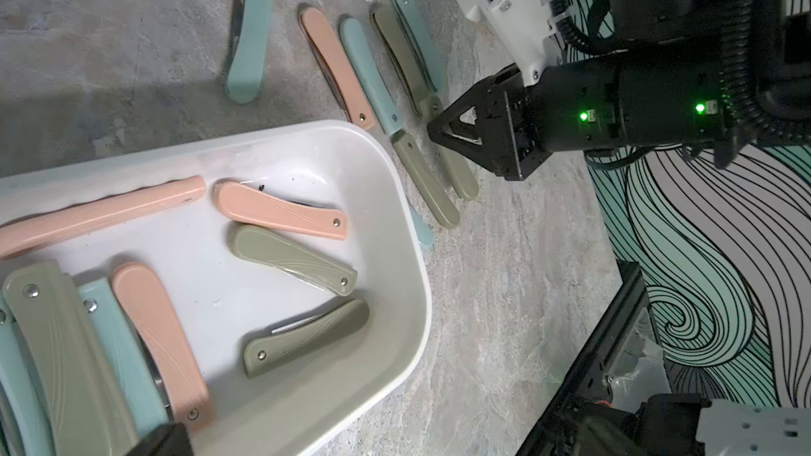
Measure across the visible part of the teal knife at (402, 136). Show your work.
Physical size ≈ 20.0 cm
Edges: (343, 21), (450, 227)
Size in the image = sqrt((450 - 343)^2 + (227 - 21)^2) = 232 px
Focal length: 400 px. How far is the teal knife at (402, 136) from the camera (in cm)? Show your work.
Distance = focal length * physical size / size in the image = 400 * 20.0 / 232 = 34.5 cm
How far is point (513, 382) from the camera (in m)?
0.426
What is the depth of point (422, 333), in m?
0.271
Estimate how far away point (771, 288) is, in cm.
54.8
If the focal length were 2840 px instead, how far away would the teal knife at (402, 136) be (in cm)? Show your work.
Distance = focal length * physical size / size in the image = 2840 * 20.0 / 232 = 244.8 cm
